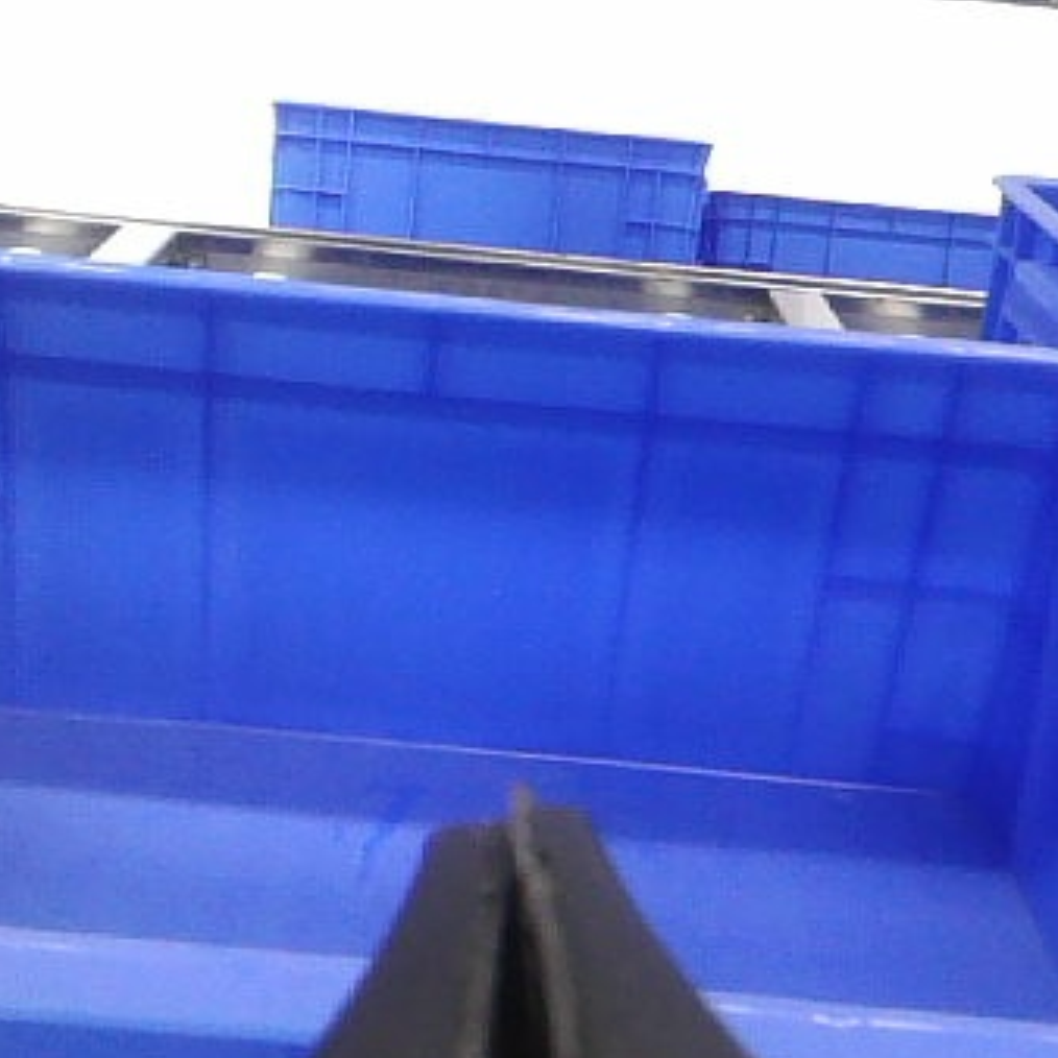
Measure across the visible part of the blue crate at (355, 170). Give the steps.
True size ≈ 41.7 cm
Opposite edges: (277, 163), (698, 204)
Size in the image = √((698 - 277)² + (204 - 163)²) = 423 px
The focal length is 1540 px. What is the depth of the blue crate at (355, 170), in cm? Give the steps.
Distance from the camera = focal length · true size / size in the image = 1540 · 41.7 / 423 = 151.8 cm
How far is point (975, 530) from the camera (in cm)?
49.8
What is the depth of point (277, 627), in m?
0.515
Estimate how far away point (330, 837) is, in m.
0.484
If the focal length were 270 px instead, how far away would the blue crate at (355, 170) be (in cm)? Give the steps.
Distance from the camera = focal length · true size / size in the image = 270 · 41.7 / 423 = 26.6 cm
